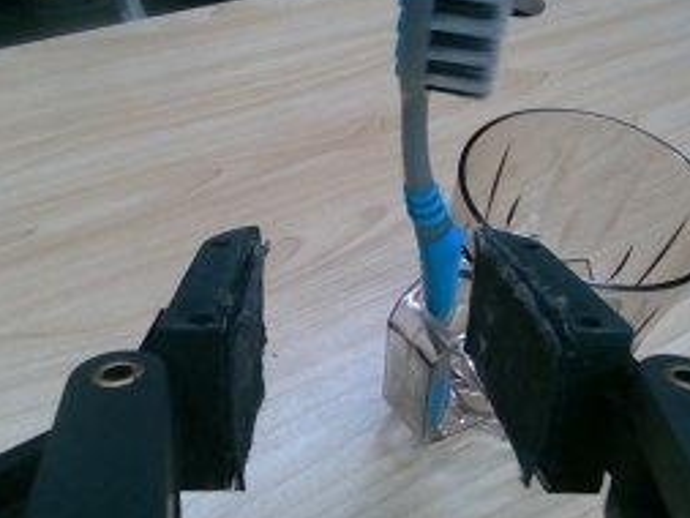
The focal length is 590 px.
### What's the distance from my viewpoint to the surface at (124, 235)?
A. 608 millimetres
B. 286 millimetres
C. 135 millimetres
B

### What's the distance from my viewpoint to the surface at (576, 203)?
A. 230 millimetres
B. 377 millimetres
A

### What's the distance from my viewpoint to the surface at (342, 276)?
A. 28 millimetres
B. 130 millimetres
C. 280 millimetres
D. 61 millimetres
C

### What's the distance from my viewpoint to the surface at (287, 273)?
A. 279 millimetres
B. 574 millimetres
A

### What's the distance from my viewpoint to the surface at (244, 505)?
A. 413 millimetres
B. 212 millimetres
B

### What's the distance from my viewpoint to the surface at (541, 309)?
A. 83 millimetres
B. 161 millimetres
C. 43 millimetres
A

